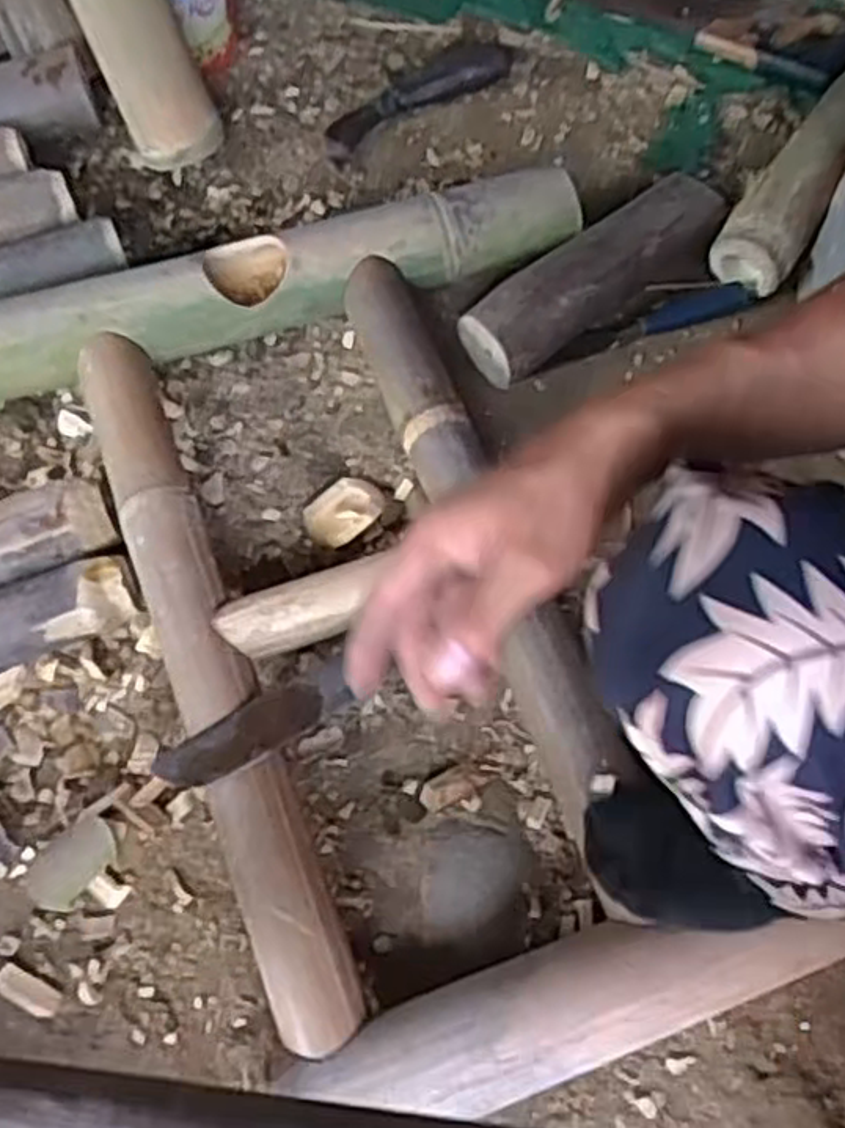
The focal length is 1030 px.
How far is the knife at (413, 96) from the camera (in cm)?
104.3
